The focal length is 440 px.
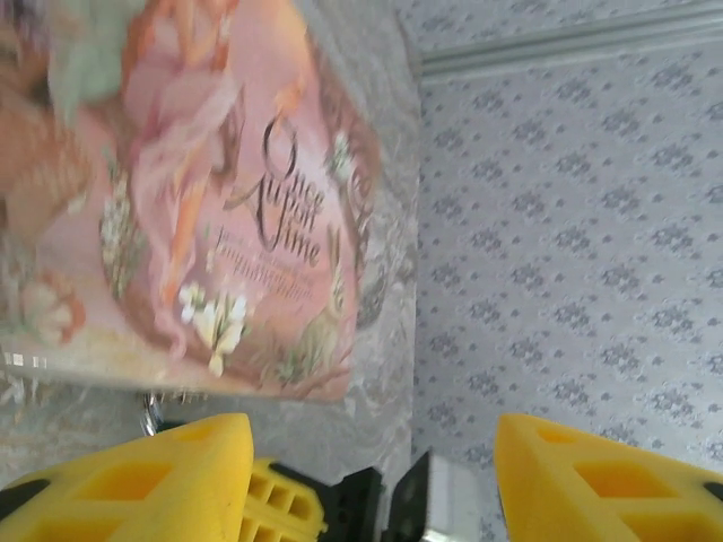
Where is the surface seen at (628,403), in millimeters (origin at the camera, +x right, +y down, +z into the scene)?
(378, 191, 634)

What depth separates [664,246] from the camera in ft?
2.056

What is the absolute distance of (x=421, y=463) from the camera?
0.649 feet

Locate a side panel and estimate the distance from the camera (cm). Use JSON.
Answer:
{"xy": [565, 226], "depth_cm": 68.1}

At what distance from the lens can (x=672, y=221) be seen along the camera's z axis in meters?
0.625

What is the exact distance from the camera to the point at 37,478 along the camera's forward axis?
0.065 meters

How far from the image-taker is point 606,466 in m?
0.070

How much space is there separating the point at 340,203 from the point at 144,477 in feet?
0.668

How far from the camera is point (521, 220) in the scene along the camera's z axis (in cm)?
70.7

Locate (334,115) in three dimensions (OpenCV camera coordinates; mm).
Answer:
(-18, -89, 251)

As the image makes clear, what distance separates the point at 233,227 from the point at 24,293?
78mm

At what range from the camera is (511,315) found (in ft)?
2.313

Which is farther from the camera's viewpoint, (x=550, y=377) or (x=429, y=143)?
(x=429, y=143)

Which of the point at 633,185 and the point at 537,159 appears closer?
the point at 633,185

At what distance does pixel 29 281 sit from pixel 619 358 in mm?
711

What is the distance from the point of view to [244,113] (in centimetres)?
17.9

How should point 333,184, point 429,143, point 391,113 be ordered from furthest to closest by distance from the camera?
point 429,143 > point 391,113 > point 333,184

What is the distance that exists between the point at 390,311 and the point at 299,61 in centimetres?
40.6

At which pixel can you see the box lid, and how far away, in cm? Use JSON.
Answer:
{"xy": [215, 192], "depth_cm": 16.4}
